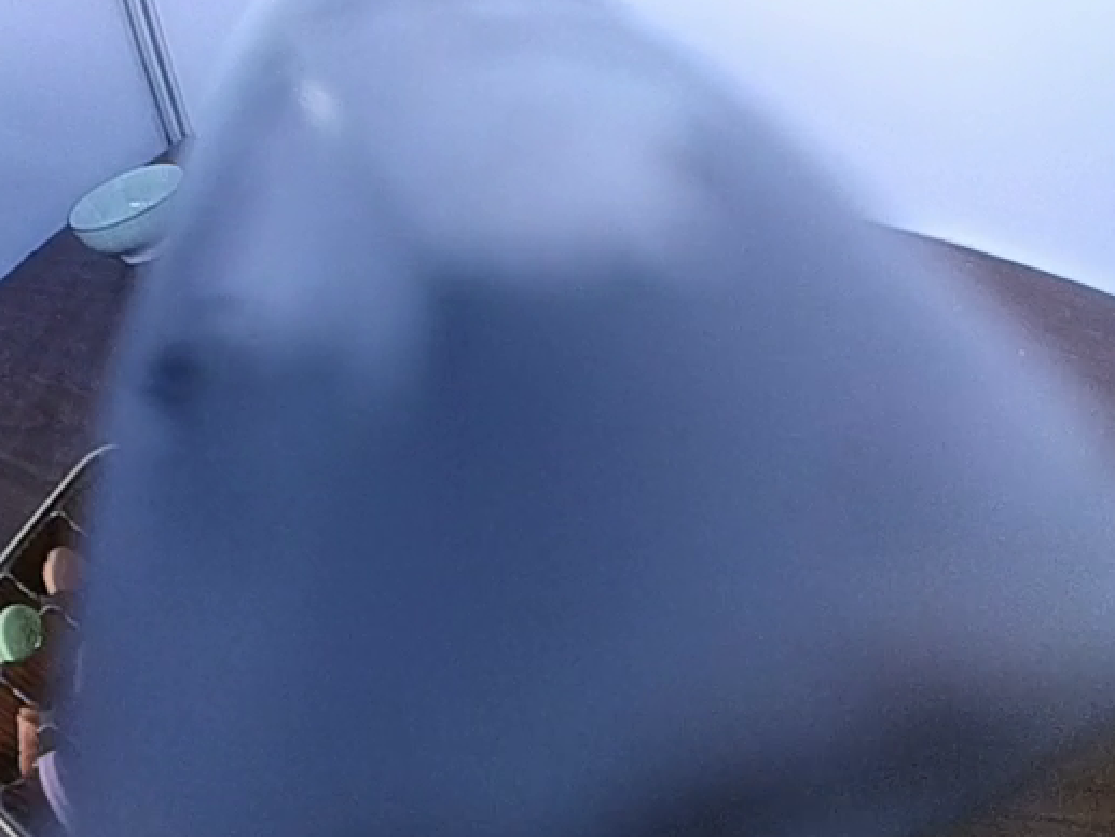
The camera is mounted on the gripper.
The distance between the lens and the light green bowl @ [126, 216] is 0.514 metres.
